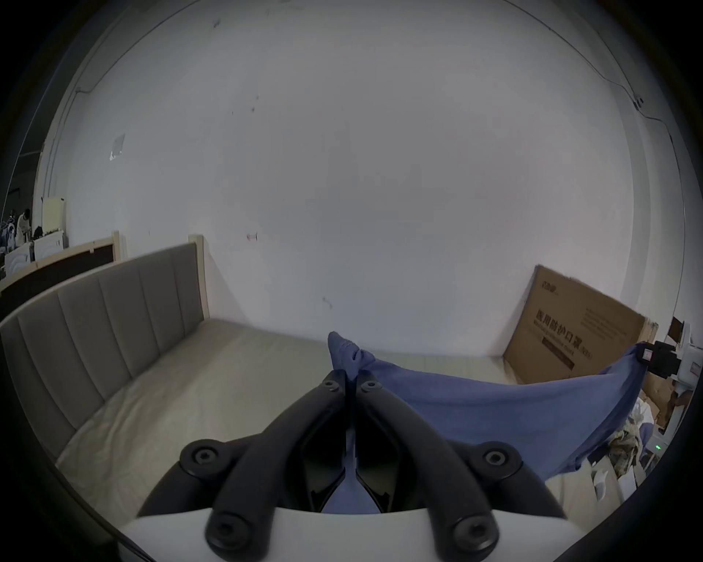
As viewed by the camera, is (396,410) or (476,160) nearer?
(396,410)

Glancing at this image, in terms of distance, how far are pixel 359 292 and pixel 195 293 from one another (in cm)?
72.3

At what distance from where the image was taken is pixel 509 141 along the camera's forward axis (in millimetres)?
554

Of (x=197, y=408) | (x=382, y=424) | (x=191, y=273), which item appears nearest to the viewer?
(x=382, y=424)

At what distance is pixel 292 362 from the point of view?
0.682m

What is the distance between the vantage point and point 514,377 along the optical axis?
67.9 centimetres

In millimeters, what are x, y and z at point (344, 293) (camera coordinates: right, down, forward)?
(-30, 45, 794)

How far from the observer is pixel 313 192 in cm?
69.1

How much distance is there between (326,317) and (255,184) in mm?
600

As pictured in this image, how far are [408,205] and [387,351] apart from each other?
0.585m

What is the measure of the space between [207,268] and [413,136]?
3.336ft

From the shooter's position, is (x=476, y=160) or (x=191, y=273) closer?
(x=476, y=160)

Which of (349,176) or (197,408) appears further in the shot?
(349,176)

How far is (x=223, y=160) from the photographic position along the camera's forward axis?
66.3 centimetres

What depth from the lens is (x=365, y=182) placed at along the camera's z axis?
66.9 centimetres

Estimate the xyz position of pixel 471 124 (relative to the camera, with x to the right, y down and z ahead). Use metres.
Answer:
(0.457, -0.607, 0.560)

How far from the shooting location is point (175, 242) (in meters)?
0.776

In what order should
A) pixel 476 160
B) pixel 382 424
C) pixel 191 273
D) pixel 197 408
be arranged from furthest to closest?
pixel 191 273
pixel 476 160
pixel 197 408
pixel 382 424

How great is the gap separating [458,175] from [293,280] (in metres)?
0.745

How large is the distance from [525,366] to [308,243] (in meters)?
1.081

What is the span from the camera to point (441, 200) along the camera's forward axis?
0.665 m

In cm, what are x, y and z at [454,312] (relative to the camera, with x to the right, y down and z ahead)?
(42.4, 12.7, 78.6)

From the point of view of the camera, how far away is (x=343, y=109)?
0.589 metres
